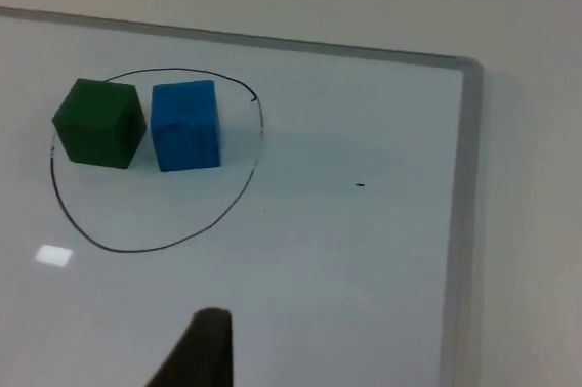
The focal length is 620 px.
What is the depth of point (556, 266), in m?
0.438
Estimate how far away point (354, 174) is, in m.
0.497
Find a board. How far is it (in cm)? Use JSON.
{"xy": [337, 247], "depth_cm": 45.3}
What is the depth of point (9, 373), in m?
0.403
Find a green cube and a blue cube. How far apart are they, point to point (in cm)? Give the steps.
Green cube: at (98, 122), depth ≈ 47.6 cm
Blue cube: at (184, 112), depth ≈ 47.6 cm
Gap across the image ≈ 6.6 cm
Depth gap = 47.6 - 47.6 = 0.0 cm
Straight-line distance = √(gap across the image² + depth gap²) = √(6.6² + 0.0²) = 6.6 cm
